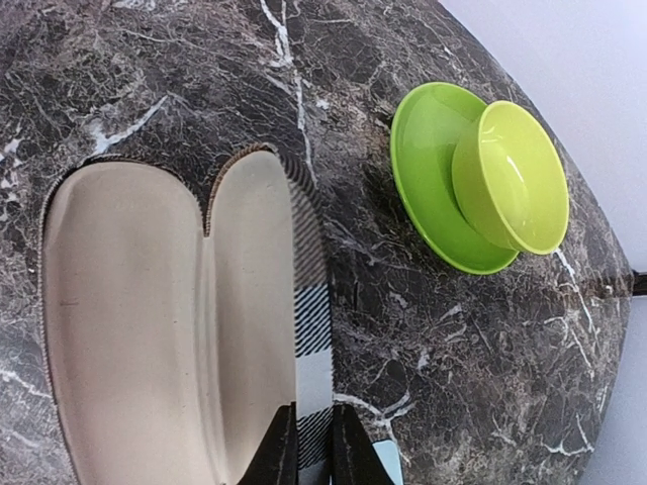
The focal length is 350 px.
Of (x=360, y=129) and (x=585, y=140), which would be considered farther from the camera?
(x=585, y=140)

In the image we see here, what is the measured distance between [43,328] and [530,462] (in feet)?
1.357

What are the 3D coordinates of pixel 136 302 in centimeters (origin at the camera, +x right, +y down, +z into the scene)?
(-8.9, 3.0, 15.6)

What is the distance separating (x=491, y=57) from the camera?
31.2cm

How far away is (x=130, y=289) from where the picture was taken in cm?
15.6

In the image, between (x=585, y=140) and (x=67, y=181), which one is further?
(x=585, y=140)

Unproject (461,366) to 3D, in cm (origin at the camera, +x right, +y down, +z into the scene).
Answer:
(10.9, 9.1, 23.0)

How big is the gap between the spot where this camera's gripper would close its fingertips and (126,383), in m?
0.110

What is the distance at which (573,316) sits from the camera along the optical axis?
0.995 feet

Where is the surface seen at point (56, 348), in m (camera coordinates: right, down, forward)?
(-0.132, 0.054, 0.138)

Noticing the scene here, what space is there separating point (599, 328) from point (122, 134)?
529 mm

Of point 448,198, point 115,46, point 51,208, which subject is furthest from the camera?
point 448,198

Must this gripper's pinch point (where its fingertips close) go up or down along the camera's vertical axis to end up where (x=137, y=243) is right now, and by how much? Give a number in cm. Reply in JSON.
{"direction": "up", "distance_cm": 5.2}

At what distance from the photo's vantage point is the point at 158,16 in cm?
18.1

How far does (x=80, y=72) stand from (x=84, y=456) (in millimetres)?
219

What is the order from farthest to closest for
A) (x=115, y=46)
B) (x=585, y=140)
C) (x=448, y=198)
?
(x=585, y=140)
(x=448, y=198)
(x=115, y=46)

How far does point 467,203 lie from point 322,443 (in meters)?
0.190

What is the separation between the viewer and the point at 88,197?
0.155 meters

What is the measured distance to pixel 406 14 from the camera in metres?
0.268

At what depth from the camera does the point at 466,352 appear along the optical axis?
23.3 cm

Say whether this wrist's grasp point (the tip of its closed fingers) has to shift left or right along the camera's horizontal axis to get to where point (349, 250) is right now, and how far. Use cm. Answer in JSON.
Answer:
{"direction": "right", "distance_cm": 2.1}

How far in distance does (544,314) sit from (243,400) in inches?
11.19

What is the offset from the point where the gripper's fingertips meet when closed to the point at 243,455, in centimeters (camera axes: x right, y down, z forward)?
(-3.6, 5.6, 5.7)

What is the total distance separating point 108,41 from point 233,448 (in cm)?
24.9

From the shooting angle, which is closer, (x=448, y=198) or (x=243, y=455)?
(x=243, y=455)

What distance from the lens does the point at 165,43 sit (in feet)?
0.594

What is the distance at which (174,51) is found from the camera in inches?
7.20
